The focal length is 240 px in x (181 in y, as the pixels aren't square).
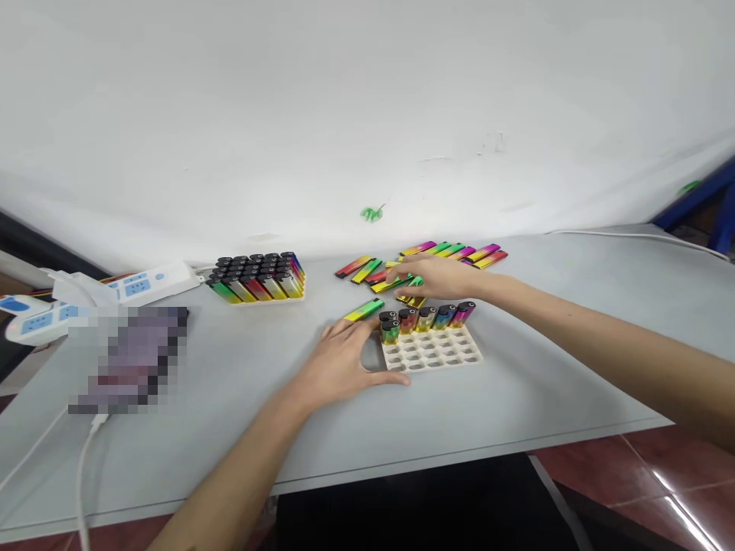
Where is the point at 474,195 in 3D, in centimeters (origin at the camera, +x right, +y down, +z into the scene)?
(17.7, -17.6, 40.0)

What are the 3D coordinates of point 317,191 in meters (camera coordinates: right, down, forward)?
(-0.079, -0.176, 0.388)

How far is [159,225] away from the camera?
1.418 feet

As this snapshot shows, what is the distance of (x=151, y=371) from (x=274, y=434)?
248 millimetres

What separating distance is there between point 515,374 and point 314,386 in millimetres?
231

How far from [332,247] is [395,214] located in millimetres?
137

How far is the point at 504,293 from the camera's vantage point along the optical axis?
0.848ft

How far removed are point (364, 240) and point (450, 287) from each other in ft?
0.72

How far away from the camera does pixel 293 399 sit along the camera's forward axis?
242 millimetres

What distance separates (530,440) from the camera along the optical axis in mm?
254

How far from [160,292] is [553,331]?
54.7 centimetres

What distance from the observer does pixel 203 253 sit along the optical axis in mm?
453

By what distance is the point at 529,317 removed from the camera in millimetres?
245

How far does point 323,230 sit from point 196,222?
21.6cm

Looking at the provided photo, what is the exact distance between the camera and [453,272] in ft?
0.95

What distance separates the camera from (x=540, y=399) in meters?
0.26

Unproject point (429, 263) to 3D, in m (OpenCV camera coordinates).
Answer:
(0.080, -0.020, 0.313)

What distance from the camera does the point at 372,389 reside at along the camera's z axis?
261 mm
